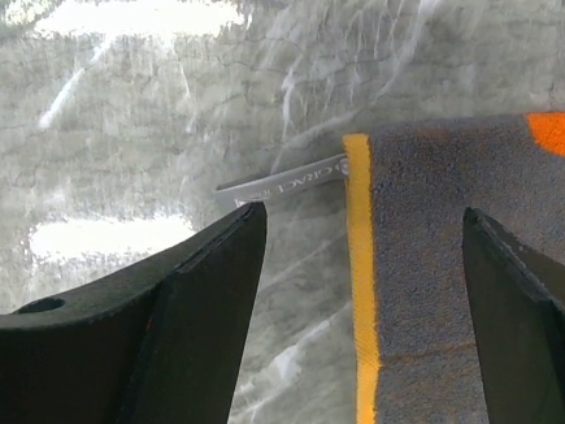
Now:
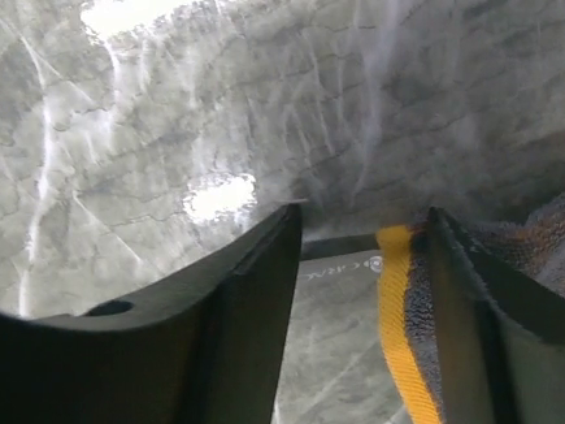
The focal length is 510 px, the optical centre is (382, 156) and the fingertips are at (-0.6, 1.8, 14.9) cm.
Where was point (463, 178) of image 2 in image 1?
[455, 111]
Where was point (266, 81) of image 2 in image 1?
out of view
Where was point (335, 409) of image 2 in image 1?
[287, 294]
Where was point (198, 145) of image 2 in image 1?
[283, 14]
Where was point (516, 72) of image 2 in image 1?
[509, 45]
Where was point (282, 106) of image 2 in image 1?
[355, 9]
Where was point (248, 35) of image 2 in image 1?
out of view
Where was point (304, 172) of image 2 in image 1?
[350, 65]
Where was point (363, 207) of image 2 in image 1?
[380, 108]
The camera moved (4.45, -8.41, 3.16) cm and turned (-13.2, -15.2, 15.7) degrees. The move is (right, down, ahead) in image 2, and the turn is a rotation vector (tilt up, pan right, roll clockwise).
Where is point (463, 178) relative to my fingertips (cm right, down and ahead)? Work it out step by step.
In image 1: (455, 111)
Lens distortion: small
Without the rotation = (455, 111) rotated by (13.2, 15.2, -15.7) degrees = (574, -61)
Shift in y = -61 − 178 = -239 px
Pixels from centre = -61 − 156 = -217 px
Depth = (focal length × move down − pixels from centre × move ahead) ÷ shift = (510 × (-8.41) − (-217) × 3.16) ÷ (-239) = (-4289.1 − (-685.72)) ÷ (-239) = -3603.38 ÷ (-239) = 15.1 cm
Right of the camera = (x − centre x) × depth ÷ focal length = (463 − 382) × 15.1 ÷ 510 = 2.4 cm
Down from the camera = (y − centre y) × depth ÷ focal length = (178 − 156) × 15.1 ÷ 510 = 0.7 cm
From the fingertips = (right, down, depth) − fingertips = (2.4, 0.7, 15.1) − (-0.6, 1.8, 14.9) = (3.0, -1.1, 0.2) cm
Would closing now pinch that exact spot? maybe
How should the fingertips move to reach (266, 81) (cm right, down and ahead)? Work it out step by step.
In image 1: out of view, so can't triangulate
Depth ≈ 13.6 cm
Right of the camera = (x − centre x) × depth ÷ focal length = (266 − 382) × 13.6 ÷ 510 = -3.1 cm
Down from the camera = (y − centre y) × depth ÷ focal length = (81 − 156) × 13.6 ÷ 510 = -2.0 cm
From the fingertips = (right, down, depth) − fingertips = (-3.1, -2.0, 13.6) − (-0.6, 1.8, 14.9) = (-2.5, -3.8, -1.3) cm
Would closing now pinch that exact spot? no
